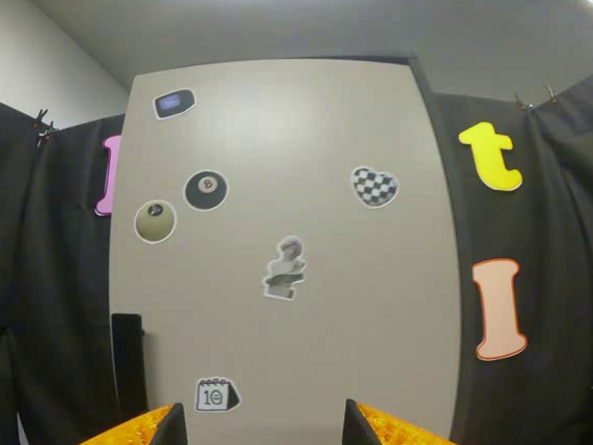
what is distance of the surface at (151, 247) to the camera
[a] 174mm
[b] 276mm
b
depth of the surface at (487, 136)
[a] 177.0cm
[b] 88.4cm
b
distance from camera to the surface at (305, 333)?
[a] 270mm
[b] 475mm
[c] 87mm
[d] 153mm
a
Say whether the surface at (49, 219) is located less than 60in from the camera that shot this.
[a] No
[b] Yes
b
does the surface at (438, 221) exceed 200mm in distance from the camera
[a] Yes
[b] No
a
